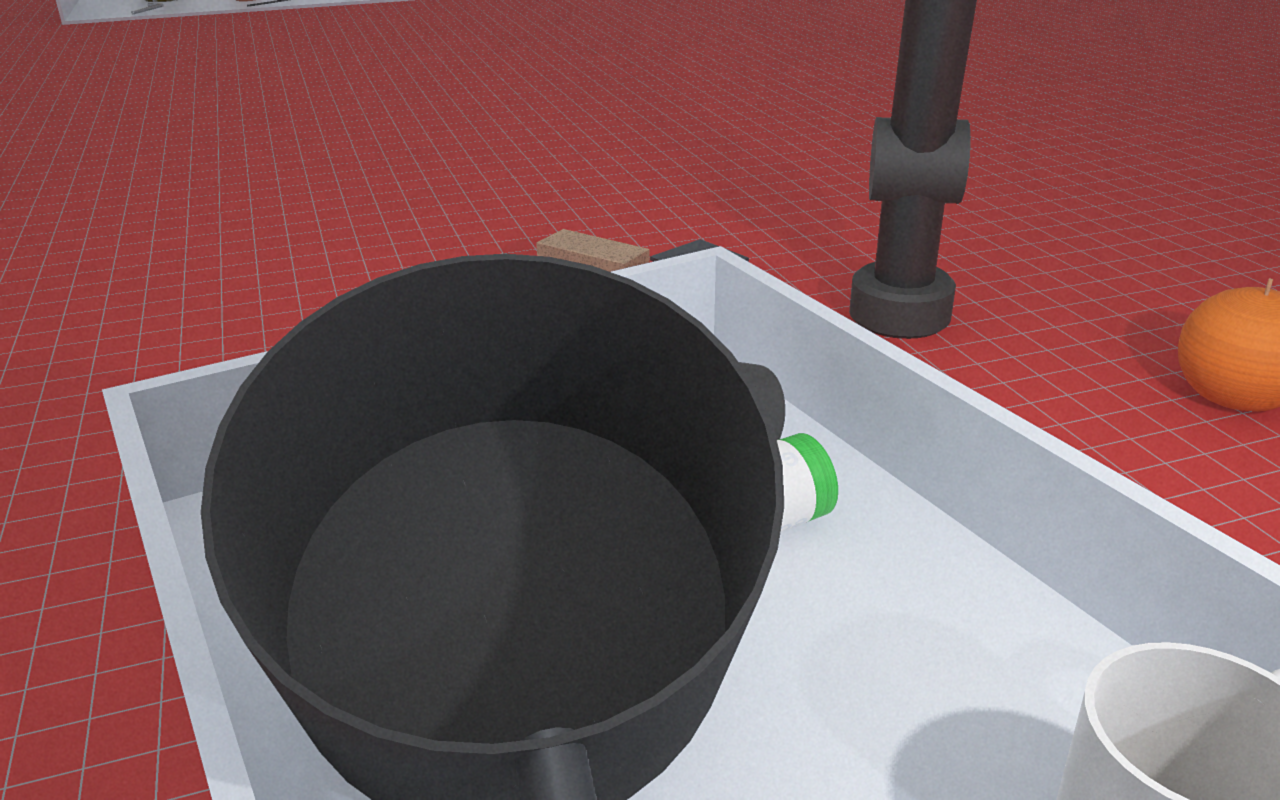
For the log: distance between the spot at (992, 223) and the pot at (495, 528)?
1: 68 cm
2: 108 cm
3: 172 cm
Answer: 1
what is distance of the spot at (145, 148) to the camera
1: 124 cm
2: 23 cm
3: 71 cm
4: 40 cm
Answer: 1
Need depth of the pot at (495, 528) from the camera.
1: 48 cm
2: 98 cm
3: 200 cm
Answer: 1
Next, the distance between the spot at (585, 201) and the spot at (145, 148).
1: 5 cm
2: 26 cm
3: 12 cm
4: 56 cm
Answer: 4
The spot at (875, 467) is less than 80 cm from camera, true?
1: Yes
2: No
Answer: 1
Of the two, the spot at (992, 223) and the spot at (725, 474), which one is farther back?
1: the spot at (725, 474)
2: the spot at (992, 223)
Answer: 2
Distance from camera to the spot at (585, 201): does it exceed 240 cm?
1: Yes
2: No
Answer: 2
